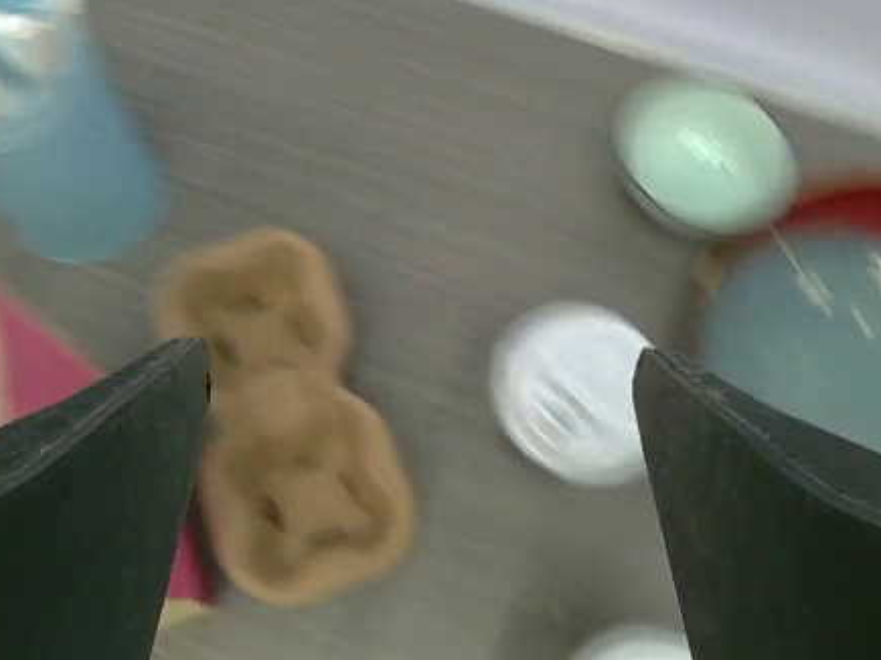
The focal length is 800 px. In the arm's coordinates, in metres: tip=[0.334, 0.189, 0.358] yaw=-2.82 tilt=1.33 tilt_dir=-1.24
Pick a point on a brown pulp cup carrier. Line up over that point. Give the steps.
Brown pulp cup carrier: pixel (304, 495)
Spot straight below the gripper: (428, 565)
Error right in the picture: about -0.073 m
Error up in the picture: about 0.036 m
Picture right, in the arm's axes = (cos(yaw), sin(yaw)) = (cos(-2.82), sin(-2.82)) = (-0.949, -0.316)
Picture up, in the arm's axes = (-sin(yaw), cos(yaw)) = (0.316, -0.949)
Move = error right * picture right + error up * picture up = -0.073 * (-0.949, -0.316) + 0.036 * (0.316, -0.949) = (0.081, -0.011) m
New position = tip + move = (0.334, 0.189) + (0.081, -0.011) = (0.415, 0.178) m
Distance to move = sqrt(0.081^2 + (-0.011)^2) = 0.082 m
Lined up to begin with (within 0.02 m)? 0.082 >= 0.02, so no
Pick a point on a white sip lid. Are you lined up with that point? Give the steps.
White sip lid: pixel (566, 359)
Spot straight below the gripper: (428, 565)
Error right in the picture: about 0.071 m
Error up in the picture: about 0.092 m
Picture right, in the arm's axes = (cos(yaw), sin(yaw)) = (cos(-2.82), sin(-2.82)) = (-0.949, -0.316)
Picture up, in the arm's axes = (-sin(yaw), cos(yaw)) = (0.316, -0.949)
Move = error right * picture right + error up * picture up = 0.071 * (-0.949, -0.316) + 0.092 * (0.316, -0.949) = (-0.038, -0.110) m
New position = tip + move = (0.334, 0.189) + (-0.038, -0.110) = (0.296, 0.079) m
Distance to move = sqrt((-0.038)^2 + (-0.110)^2) = 0.116 m
Lined up (within 0.02 m)? 0.116 >= 0.02, so no
